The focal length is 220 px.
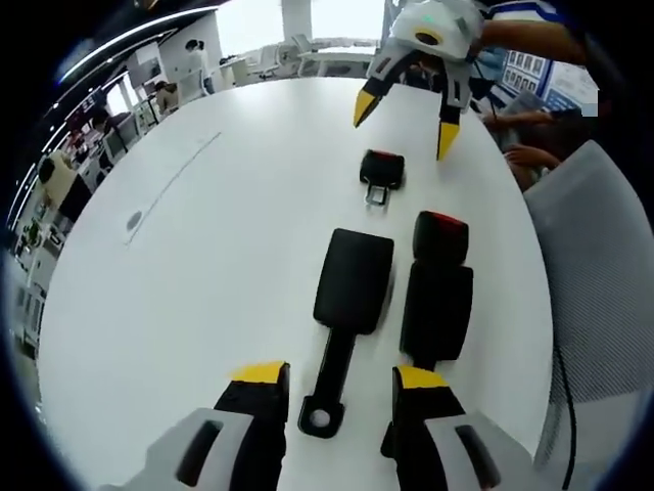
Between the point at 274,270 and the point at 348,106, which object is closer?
the point at 274,270

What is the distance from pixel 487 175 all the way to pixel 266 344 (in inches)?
14.54

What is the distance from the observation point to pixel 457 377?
140 millimetres

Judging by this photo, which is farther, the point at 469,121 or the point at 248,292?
the point at 469,121

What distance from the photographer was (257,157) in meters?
0.28

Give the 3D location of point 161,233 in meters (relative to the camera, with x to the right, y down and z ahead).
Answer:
(-0.236, -0.039, 0.219)

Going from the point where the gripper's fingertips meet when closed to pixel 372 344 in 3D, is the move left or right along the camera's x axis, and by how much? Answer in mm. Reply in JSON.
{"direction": "right", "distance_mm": 23}

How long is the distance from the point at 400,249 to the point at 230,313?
6.53 inches

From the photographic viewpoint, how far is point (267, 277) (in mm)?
187

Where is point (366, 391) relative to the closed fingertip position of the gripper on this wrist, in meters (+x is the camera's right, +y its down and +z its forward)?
(0.018, 0.038, 0.026)

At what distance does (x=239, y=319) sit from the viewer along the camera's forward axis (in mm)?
169

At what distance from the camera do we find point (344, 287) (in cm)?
15.3

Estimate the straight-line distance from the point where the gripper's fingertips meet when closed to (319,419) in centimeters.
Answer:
5.8

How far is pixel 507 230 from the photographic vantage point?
0.21m

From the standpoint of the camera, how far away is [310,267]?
191 millimetres

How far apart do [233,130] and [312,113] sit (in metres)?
0.16

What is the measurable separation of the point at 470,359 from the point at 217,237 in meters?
0.28

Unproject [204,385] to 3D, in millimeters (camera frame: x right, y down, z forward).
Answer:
(-114, 106, 139)

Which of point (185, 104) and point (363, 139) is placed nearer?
point (363, 139)

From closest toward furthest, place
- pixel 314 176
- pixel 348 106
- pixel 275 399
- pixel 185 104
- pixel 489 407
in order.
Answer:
pixel 275 399 → pixel 489 407 → pixel 314 176 → pixel 348 106 → pixel 185 104

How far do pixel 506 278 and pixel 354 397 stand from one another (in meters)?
0.19

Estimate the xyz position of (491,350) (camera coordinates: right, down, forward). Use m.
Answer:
(0.138, 0.079, 0.148)

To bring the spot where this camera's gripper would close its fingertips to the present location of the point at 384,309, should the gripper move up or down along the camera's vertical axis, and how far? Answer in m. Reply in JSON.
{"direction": "up", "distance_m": 0.020}

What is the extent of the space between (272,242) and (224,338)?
0.330 ft

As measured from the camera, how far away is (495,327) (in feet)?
0.52

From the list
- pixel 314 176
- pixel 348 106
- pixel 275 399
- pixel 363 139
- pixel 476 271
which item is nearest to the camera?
pixel 275 399

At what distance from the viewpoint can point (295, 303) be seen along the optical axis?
0.18 metres
